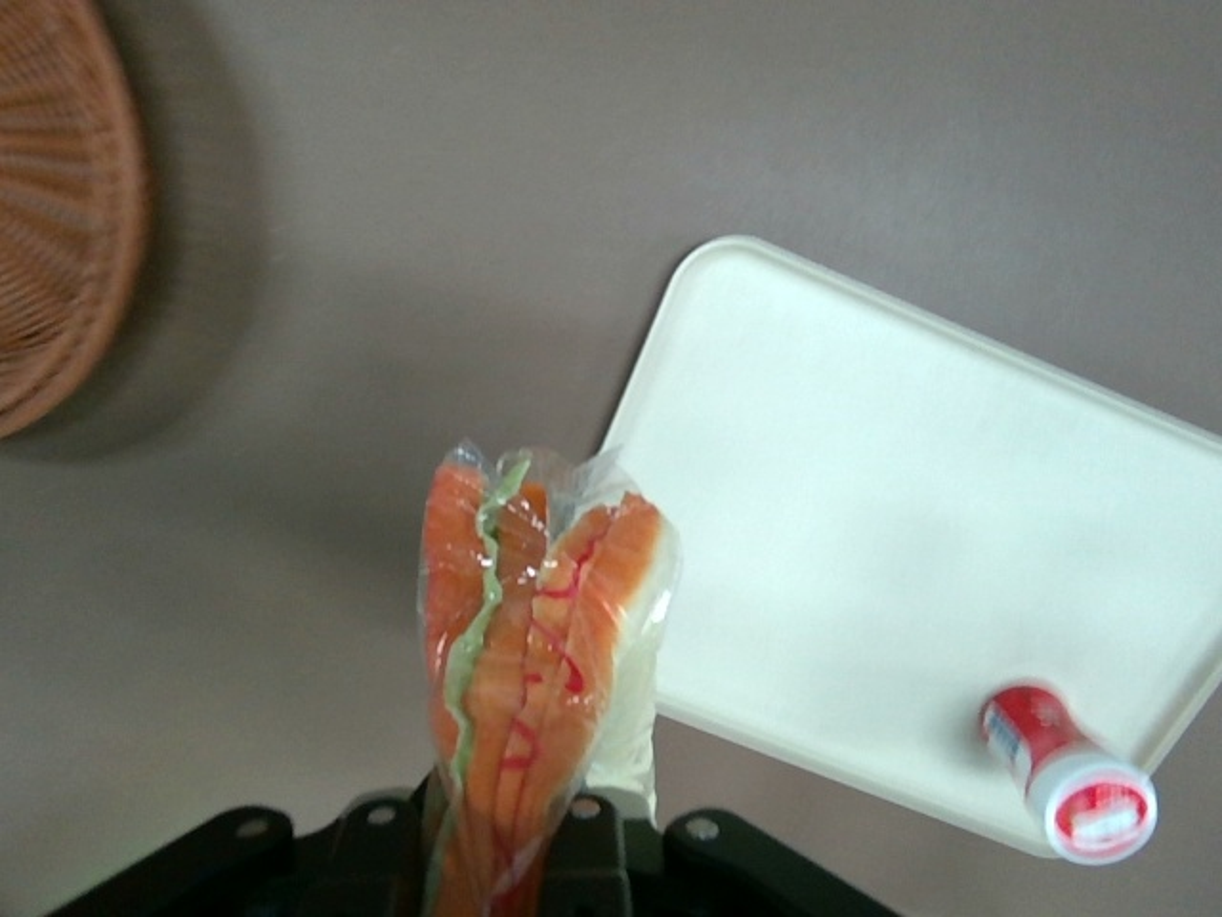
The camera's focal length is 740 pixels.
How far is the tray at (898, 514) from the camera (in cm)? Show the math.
Real span ~ 27.2 cm
Edge pixels: (822, 774), (1002, 346)
Span in the image = sqrt((1002 - 822)**2 + (774 - 346)**2) = 464 px
Depth = focal length * real span / span in the image = 740 * 27.2 / 464 = 43.4 cm
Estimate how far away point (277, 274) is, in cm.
39.3
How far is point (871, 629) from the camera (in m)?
0.43
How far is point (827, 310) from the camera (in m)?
0.38
